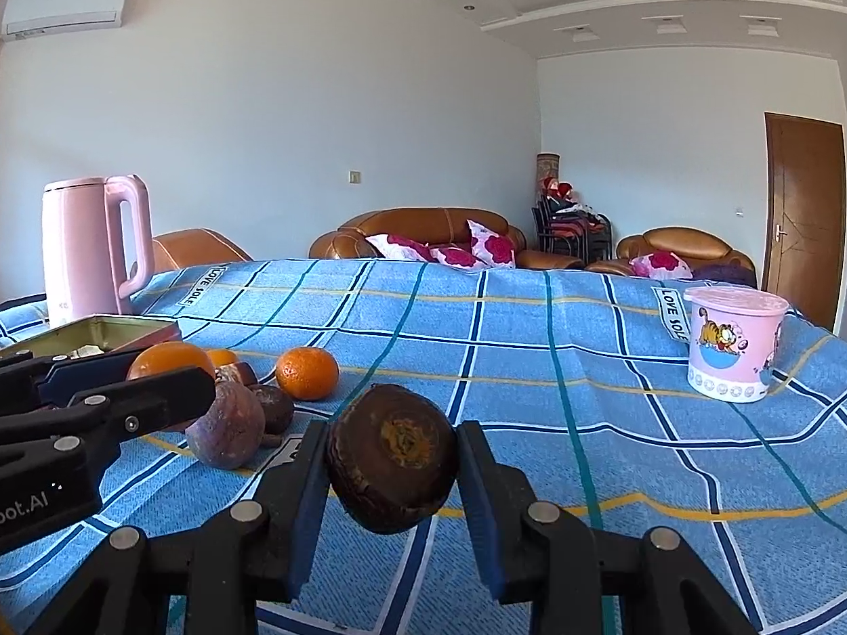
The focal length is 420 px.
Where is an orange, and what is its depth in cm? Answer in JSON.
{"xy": [308, 372], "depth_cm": 29.0}
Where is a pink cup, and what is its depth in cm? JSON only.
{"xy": [733, 323], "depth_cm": 24.3}
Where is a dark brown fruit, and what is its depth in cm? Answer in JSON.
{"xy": [391, 455], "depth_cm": 10.0}
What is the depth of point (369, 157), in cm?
294.4
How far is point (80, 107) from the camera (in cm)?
163.2
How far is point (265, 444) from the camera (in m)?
0.234
